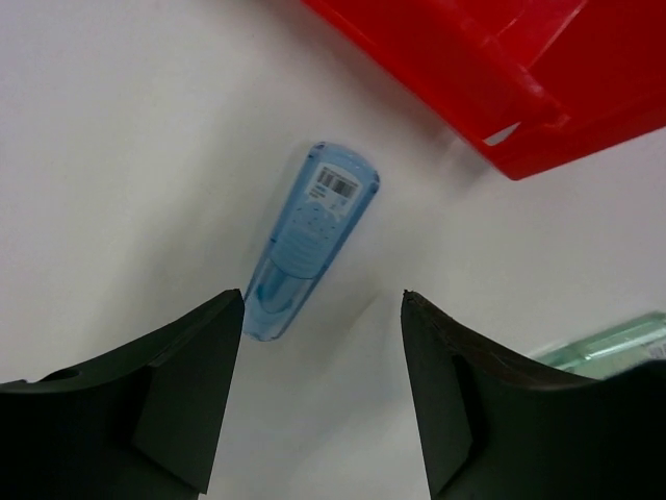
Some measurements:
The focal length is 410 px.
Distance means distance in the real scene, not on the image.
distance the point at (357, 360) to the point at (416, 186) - 82 mm.
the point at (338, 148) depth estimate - 139 mm.
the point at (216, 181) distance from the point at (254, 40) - 50 mm.
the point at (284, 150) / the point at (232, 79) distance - 29 mm.
